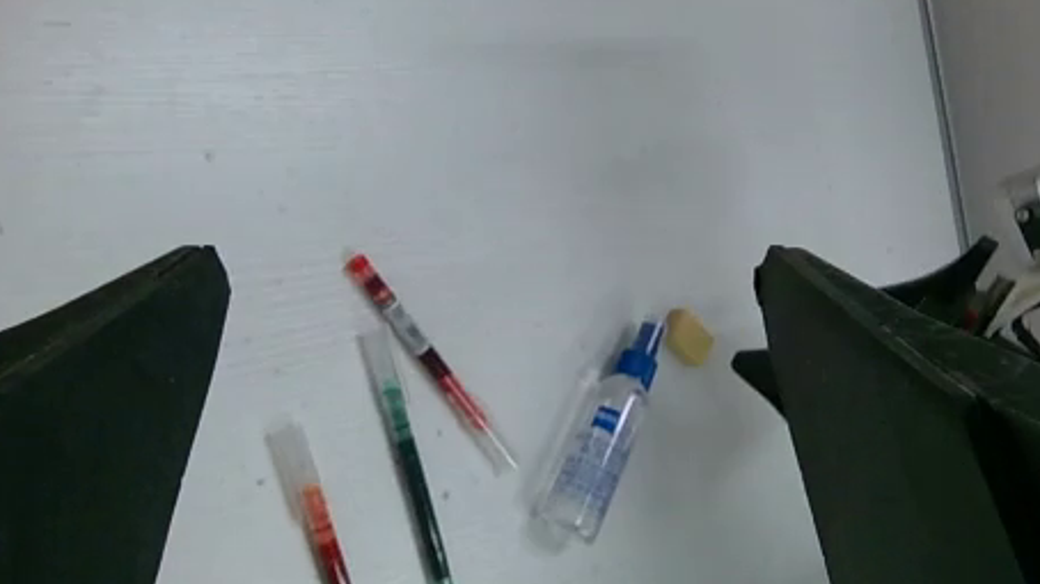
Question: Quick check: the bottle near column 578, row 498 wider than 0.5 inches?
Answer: Yes

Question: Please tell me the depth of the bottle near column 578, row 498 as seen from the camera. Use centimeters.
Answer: Maybe 48 centimeters.

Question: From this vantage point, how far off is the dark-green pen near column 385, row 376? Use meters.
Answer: 0.44 meters.

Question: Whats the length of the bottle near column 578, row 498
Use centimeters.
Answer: Looks like 13 centimeters.

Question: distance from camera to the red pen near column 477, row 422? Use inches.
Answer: Estimated at 18 inches.

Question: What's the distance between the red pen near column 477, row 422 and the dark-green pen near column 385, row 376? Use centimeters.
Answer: Best guess: 6 centimeters.

